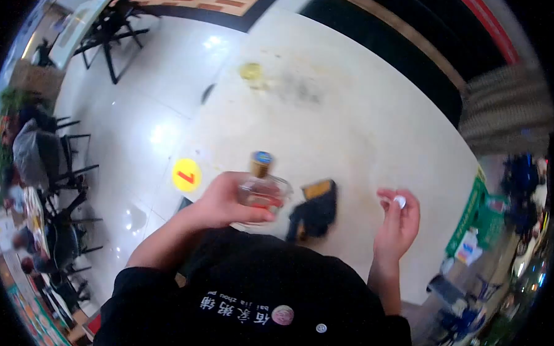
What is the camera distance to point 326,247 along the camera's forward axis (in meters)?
0.485

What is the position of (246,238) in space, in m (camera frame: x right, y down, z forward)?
(-0.067, 0.145, 0.404)

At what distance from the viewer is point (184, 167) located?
515 mm

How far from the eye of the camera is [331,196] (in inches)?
19.59

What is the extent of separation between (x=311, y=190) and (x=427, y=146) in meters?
0.455

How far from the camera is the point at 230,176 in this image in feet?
0.835

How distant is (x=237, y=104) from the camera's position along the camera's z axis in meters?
1.176

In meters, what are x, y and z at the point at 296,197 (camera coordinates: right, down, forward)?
(0.053, 0.066, 0.506)

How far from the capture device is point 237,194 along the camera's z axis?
24.1 cm

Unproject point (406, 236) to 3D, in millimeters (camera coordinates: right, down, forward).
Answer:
(198, 96, 228)

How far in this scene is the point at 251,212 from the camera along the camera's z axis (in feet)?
0.775

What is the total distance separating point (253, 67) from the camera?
1.401 ft

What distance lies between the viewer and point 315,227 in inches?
18.96

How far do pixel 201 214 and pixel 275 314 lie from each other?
0.160m
